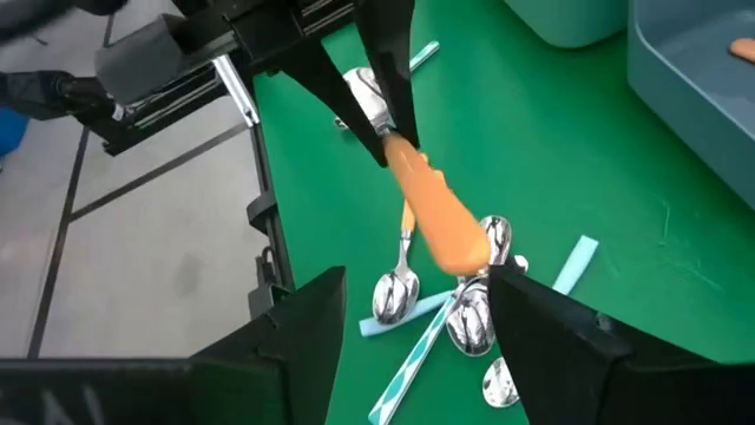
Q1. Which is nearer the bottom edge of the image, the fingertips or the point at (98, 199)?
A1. the fingertips

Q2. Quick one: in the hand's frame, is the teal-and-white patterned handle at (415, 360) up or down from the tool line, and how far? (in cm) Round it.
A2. 17 down

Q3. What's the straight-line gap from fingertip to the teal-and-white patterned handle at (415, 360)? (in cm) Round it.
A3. 23

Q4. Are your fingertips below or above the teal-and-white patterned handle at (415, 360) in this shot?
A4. above

